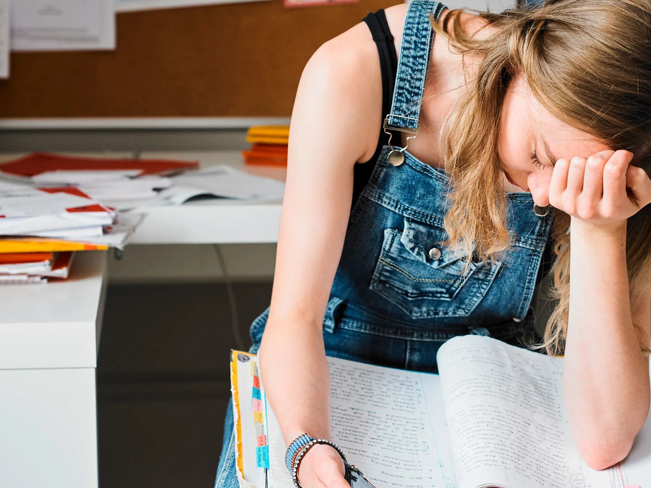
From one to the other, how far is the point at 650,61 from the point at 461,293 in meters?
0.35

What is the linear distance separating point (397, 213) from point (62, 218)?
1.16 ft

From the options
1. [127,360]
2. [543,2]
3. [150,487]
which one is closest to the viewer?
[543,2]

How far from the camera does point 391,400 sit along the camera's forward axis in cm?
77

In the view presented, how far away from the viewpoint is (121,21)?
1.62 m

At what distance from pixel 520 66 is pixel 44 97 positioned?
48.1 inches

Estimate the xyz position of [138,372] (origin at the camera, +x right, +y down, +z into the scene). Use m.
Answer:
(-0.42, 0.29, 1.85)

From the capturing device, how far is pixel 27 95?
1.64 meters

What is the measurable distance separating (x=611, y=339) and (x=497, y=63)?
10.5 inches

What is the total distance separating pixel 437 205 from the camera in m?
0.83

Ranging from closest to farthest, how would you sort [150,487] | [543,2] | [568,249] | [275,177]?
[543,2], [568,249], [275,177], [150,487]

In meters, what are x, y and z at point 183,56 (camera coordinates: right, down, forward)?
(-0.28, -0.38, 1.65)

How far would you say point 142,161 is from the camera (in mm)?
1391

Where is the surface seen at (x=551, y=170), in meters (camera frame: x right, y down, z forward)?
(0.19, -0.06, 0.66)

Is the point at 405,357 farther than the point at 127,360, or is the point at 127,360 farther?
the point at 127,360

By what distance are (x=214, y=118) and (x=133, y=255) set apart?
1.08 ft

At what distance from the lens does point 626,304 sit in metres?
0.71

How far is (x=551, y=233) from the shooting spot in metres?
0.86

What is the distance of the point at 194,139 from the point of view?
169 cm

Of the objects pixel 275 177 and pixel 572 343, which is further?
pixel 275 177

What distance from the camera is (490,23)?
2.54 ft

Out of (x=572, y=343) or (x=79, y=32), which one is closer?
(x=572, y=343)

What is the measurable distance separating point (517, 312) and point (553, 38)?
0.36 meters
